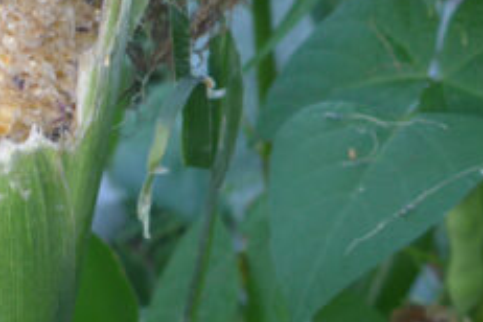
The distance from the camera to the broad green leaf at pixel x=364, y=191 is 19.1 in.
